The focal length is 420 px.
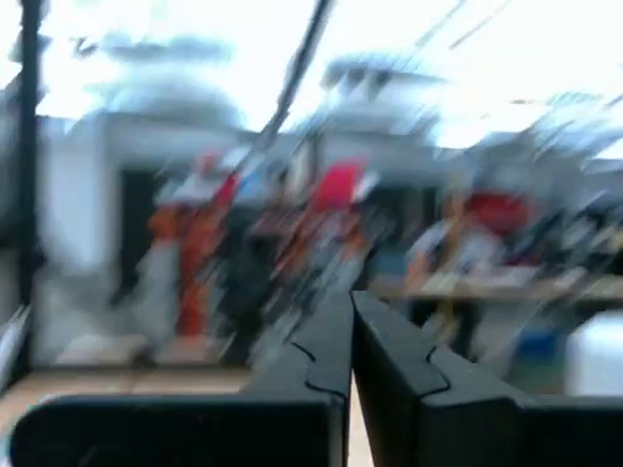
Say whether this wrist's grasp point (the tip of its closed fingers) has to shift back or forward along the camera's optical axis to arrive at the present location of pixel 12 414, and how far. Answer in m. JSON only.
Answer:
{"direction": "forward", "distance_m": 0.441}

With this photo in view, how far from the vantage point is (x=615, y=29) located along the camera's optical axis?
11.092 feet

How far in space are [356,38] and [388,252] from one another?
73.33 inches

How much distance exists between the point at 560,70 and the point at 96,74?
3800 mm

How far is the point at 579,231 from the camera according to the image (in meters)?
3.661

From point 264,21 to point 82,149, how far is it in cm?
176.2

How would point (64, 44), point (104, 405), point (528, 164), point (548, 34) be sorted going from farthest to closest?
point (528, 164) → point (548, 34) → point (64, 44) → point (104, 405)

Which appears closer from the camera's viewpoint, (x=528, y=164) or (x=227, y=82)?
(x=227, y=82)

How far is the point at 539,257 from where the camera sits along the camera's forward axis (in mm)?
3612

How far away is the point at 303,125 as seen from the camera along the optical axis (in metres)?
3.508

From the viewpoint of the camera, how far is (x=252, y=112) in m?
3.460

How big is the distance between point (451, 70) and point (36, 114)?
11.483 ft

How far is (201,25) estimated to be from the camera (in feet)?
10.518

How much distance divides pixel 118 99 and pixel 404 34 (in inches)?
91.50

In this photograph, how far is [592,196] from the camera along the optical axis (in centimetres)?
387.7

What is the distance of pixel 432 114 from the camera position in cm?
361.7

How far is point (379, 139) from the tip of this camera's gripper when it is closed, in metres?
3.646

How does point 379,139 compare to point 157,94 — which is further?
point 379,139

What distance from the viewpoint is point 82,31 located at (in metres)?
3.125

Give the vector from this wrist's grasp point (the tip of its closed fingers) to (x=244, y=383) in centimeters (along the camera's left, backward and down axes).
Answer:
(12.1, -58.7, 23.0)

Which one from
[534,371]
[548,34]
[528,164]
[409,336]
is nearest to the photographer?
[409,336]

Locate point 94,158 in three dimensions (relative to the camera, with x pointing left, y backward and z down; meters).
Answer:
(1.745, -3.347, -0.598)

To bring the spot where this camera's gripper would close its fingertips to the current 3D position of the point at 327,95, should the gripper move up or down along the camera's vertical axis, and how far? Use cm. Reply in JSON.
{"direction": "up", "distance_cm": 115.4}

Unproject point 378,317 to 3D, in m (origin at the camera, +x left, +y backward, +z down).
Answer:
(-0.014, -0.088, 0.017)

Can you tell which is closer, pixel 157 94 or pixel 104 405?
pixel 104 405

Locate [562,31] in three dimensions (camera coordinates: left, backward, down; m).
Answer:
(-2.030, -3.391, -1.631)

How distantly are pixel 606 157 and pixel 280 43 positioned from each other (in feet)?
10.166
